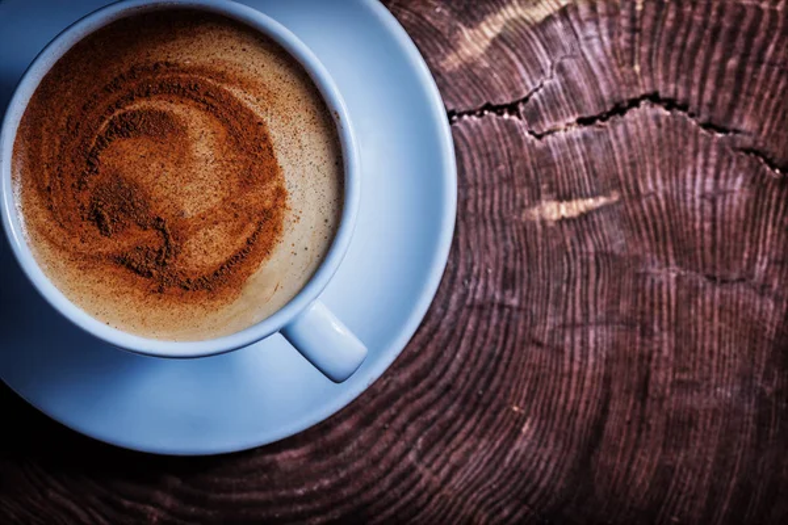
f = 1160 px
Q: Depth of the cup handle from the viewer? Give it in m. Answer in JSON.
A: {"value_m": 0.272}
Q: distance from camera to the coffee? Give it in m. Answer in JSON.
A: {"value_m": 0.284}
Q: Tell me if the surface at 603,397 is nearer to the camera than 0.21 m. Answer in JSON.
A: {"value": false}
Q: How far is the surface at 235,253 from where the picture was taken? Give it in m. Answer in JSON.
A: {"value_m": 0.285}
